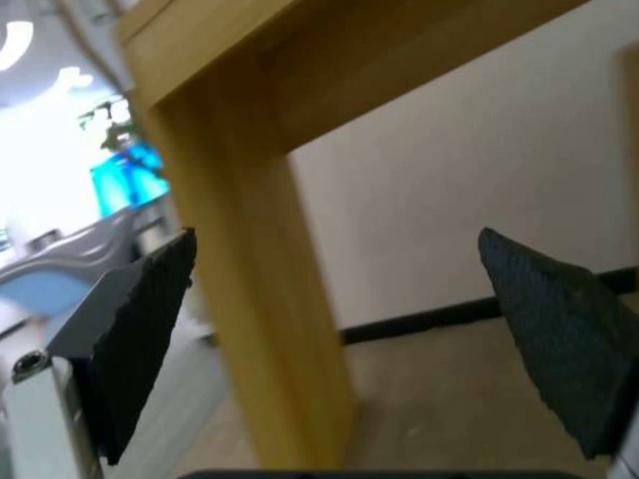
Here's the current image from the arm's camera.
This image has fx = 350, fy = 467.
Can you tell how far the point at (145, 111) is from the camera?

The camera is 0.507m from the point at (145, 111).

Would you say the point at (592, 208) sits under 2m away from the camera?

yep

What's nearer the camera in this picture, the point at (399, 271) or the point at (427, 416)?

I'd say the point at (427, 416).

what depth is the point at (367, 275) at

Close to 1.133m.

